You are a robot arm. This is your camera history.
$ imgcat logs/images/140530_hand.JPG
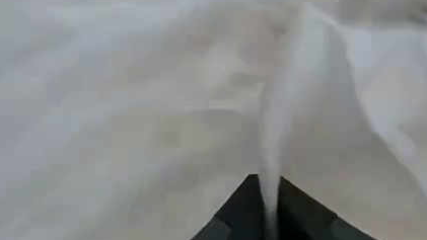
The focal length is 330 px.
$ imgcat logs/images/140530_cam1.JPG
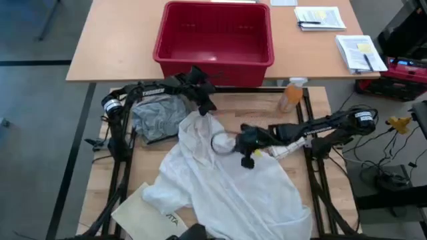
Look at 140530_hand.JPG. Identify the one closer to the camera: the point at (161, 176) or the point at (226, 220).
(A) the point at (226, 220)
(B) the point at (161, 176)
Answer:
(A) the point at (226, 220)
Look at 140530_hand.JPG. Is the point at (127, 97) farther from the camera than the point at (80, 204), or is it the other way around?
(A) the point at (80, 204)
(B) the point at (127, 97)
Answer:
(B) the point at (127, 97)
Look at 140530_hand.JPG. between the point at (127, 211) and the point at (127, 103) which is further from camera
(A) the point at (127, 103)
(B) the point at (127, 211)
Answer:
(A) the point at (127, 103)
